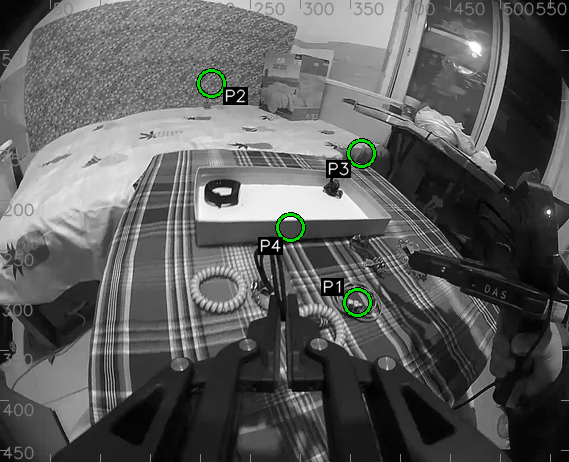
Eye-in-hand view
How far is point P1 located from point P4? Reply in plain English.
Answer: Approximately 11.3 centimeters.
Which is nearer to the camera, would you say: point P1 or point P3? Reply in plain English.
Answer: Point P1 is closer.
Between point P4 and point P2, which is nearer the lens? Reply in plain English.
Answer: Point P4 is the nearer one.
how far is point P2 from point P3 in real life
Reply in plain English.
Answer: Best guess: 109.5 centimeters.
